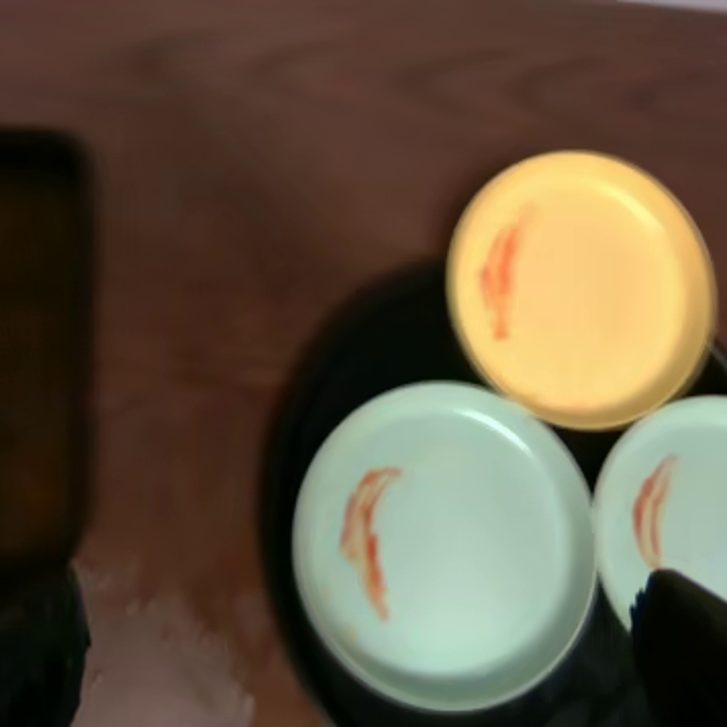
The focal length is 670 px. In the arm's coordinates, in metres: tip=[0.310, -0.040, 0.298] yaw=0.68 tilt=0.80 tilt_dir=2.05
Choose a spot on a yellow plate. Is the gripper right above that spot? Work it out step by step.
Yellow plate: pixel (580, 272)
Where the gripper would land: (249, 593)
Error right in the picture ≈ 0.211 m
Error up in the picture ≈ 0.209 m
Picture right, in the arm's axes = (cos(yaw), sin(yaw)) = (cos(0.68), sin(0.68)) = (0.778, 0.629)
Picture up, in the arm's axes = (-sin(yaw), cos(yaw)) = (-0.629, 0.778)
Move = error right · picture right + error up · picture up = 0.211 · (0.778, 0.629) + 0.209 · (-0.629, 0.778) = (0.033, 0.295) m
Goal = tip + move = (0.310, -0.040) + (0.033, 0.295) = (0.343, 0.255) m
Length of the move = √(0.033² + 0.295²) = 0.297 m
Lined up (within 0.02 m)? 0.297 ≥ 0.02, so no
